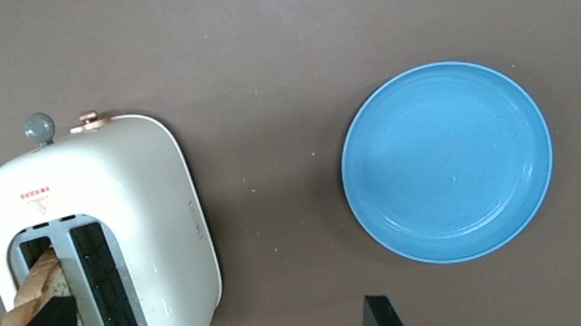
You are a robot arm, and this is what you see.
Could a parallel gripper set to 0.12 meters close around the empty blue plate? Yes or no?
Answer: no
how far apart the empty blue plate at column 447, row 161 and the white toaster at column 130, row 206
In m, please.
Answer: It's about 0.313 meters.
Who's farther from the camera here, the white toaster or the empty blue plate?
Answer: The empty blue plate is the more distant one.
